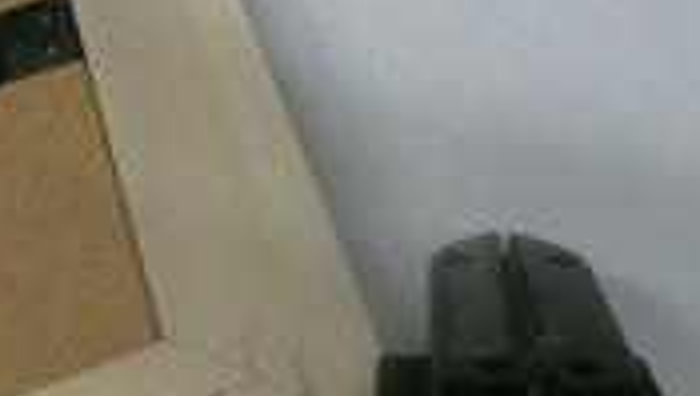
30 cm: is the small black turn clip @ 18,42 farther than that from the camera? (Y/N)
N
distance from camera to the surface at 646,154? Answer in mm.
The depth is 129 mm.
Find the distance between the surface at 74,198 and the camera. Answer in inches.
5.9 in from the camera.
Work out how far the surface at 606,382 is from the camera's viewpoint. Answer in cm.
Depth: 7.4 cm.
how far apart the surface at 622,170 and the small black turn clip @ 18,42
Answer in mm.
Looks like 115 mm.
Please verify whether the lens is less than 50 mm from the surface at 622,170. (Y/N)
N
